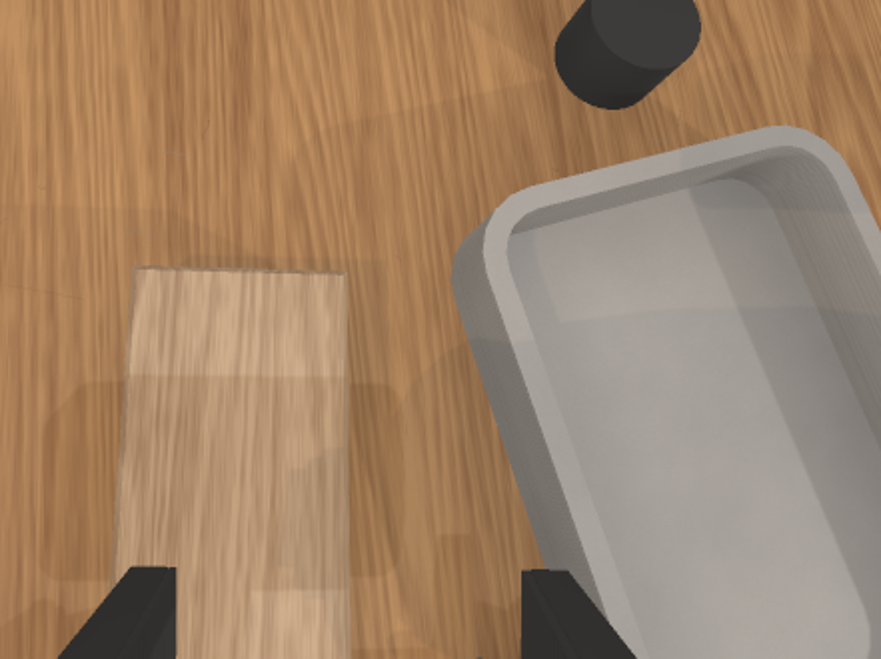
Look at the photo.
Q: Give the two-axis move, ignoring depth, that centers the gripper on the cylinder at column 626, row 36. (in centimetres) A rough figure will do.
A: 9 right, 13 up
Q: Per the end effector's camera, does it need to go up or down to point at the point at column 536, row 220?
A: up
Q: Please check if the fingers are aligned to the block at column 242, row 514 within 4 cm. Reply YES or NO.
A: YES
Q: Is the tray at column 764, row 464 right of the gripper or left of it?
A: right
Q: Going 9.9 cm along the direction the fingers point: short of the block at column 242, row 514 still? Reply YES or NO.
A: NO
